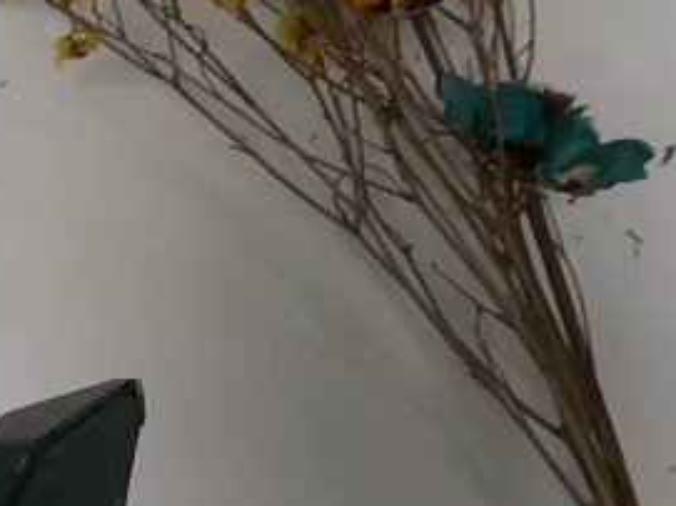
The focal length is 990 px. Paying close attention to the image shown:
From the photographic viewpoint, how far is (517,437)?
22.4 centimetres

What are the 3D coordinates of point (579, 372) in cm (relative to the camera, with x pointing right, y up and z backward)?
(5.4, -2.7, -21.6)

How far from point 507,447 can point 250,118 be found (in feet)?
0.339

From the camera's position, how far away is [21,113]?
0.815ft

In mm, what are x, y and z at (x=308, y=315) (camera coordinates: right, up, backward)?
(-7, -15, -233)

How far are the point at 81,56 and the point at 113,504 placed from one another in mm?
181

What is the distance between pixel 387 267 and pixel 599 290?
0.053 meters

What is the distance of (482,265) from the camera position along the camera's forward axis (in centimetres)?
23.7

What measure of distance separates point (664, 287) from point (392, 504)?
0.087 meters

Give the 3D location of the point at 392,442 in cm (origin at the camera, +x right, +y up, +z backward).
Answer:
(1.3, -4.4, -22.2)

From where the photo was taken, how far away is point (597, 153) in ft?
0.675

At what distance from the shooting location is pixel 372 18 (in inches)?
8.90

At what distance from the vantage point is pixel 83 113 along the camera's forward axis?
0.249 m

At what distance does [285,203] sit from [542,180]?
6.5 centimetres

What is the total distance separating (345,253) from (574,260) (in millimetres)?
57

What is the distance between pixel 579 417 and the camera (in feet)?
0.694

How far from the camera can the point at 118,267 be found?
23.4cm

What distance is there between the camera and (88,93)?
0.251 m
